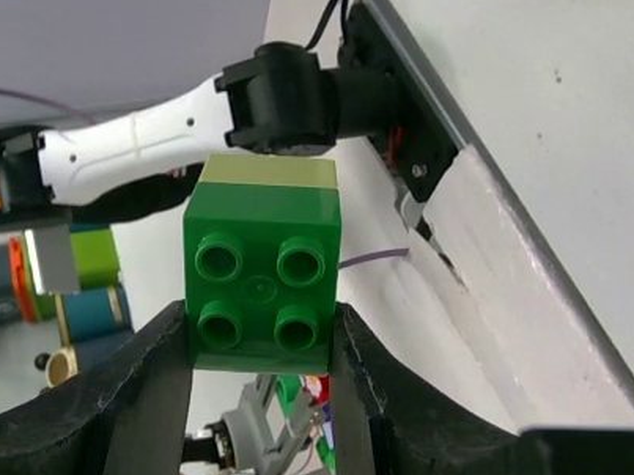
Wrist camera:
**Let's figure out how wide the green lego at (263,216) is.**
3.2 centimetres

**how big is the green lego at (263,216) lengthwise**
5.3 centimetres

